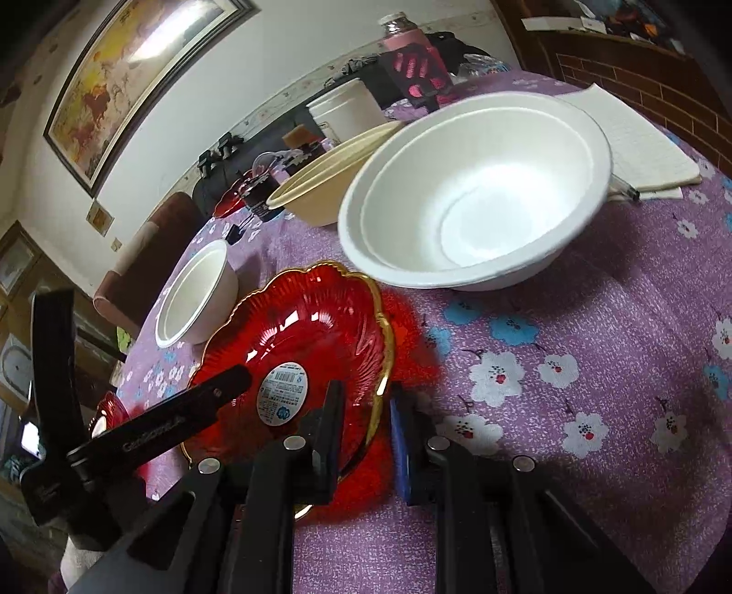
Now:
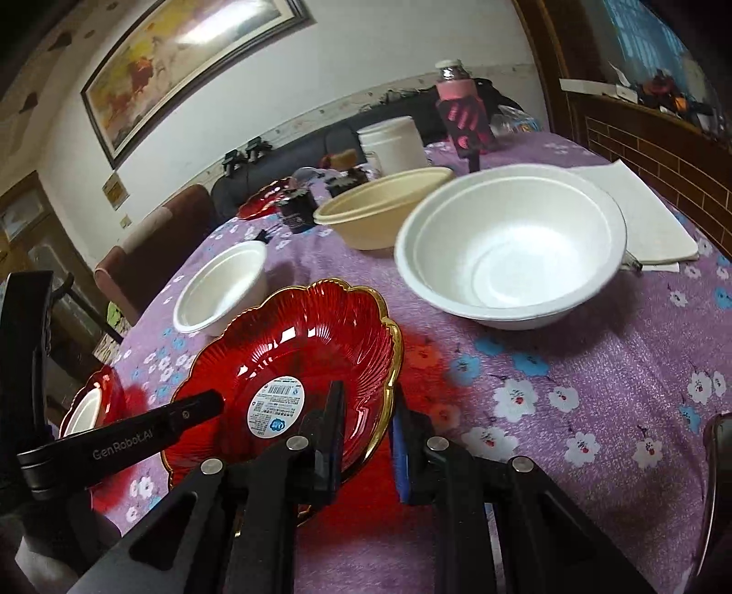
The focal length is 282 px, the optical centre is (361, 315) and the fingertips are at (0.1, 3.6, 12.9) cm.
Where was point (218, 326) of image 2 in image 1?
[197, 334]
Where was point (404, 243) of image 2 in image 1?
[348, 210]
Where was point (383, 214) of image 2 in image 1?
[329, 182]
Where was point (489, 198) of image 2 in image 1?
[444, 141]
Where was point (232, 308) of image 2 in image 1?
[198, 316]
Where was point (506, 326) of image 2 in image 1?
[475, 288]
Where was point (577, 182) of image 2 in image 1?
[542, 104]
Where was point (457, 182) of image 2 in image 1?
[405, 131]
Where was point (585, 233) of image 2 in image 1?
[562, 162]
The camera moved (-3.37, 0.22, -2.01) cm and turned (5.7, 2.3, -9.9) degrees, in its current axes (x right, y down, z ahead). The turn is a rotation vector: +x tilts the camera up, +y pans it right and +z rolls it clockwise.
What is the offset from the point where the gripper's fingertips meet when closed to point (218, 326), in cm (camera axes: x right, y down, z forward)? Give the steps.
In image 1: (197, 334)
Lens distortion: too large to triangulate
Depth by eye ≈ 24.0 cm
Right of the camera ≈ -13.4 cm
Down from the camera ≈ 1.1 cm
Offset = (right, down, depth) - fingertips = (-13.4, 1.1, 24.0) - (0.1, 3.6, 12.9) = (-13.5, -2.5, 11.1) cm
Is that point where the fingertips would close? no
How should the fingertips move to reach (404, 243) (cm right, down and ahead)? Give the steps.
In image 1: (348, 210)
Lens distortion: small
With the camera's turn undone = (348, 210) rotated by (-5.7, -2.3, 9.9) degrees = (353, 239)
Disparity in x = 353 - 404 = -51 px
Pixels from centre = 353 - 361 = -8 px
Depth = (focal length · move right - pixels from centre · move ahead) / disparity = (282 · (-3.37) - (-8) · (-2.01)) / (-51) = (-950.34 - 16.08) / (-51) = -966.42 / (-51) = 18.9 cm
Right of the camera ≈ 3.0 cm
Down from the camera ≈ -5.0 cm
Offset = (right, down, depth) - fingertips = (3.0, -5.0, 18.9) - (0.1, 3.6, 12.9) = (2.9, -8.6, 6.0) cm
Is that point where the fingertips would close? no
